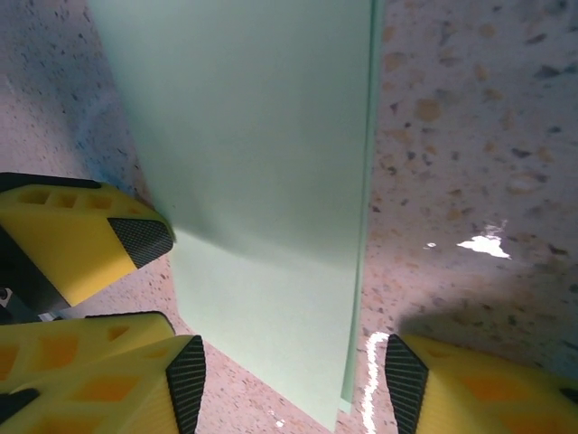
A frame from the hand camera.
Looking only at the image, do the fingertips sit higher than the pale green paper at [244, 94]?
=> Nope
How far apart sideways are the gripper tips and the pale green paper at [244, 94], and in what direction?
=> 0.5 inches left
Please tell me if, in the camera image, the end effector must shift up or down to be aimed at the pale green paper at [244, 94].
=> Up
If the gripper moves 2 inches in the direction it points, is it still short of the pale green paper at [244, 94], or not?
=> Nope
